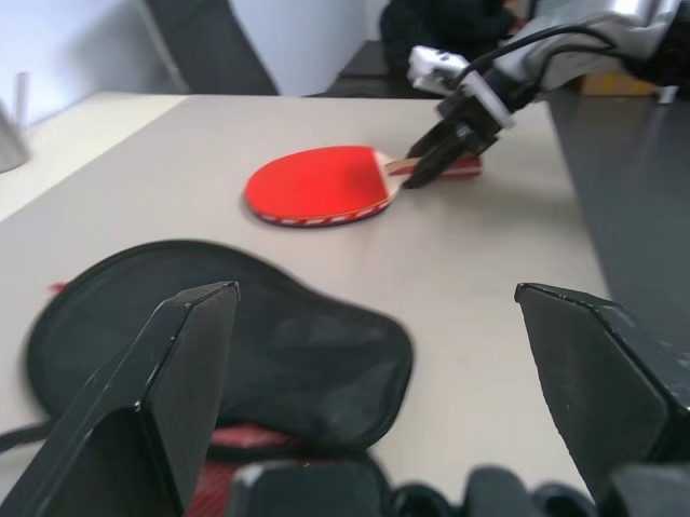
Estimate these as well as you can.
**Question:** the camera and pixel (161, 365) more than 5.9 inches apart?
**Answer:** no

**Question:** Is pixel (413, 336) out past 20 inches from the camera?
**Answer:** no

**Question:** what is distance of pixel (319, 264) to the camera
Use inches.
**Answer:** Depth: 13.8 inches.

